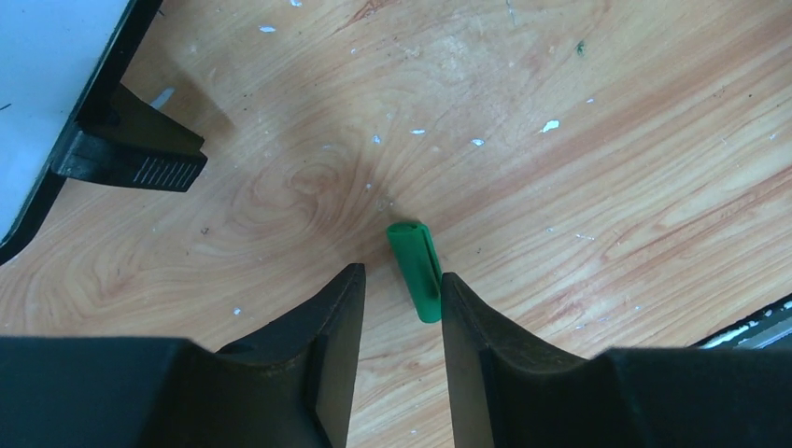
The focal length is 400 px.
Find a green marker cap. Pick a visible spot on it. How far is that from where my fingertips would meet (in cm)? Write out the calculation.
Where the fingertips would meet: pixel (401, 278), depth ~ 14.9 cm
Green marker cap: pixel (411, 243), depth ~ 14.1 cm
Ahead = object depth - fingertip depth = 14.1 - 14.9 = -0.8 cm
Right of the fingertips ~ 0.4 cm
Down from the fingertips ~ -1.3 cm
Distance = sqrt(ahead**2 + right**2 + down**2) = sqrt((-0.8)**2 + 0.4**2 + (-1.3)**2) = 1.6 cm
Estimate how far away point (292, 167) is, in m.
0.134
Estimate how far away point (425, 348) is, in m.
0.172
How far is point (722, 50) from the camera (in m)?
0.137
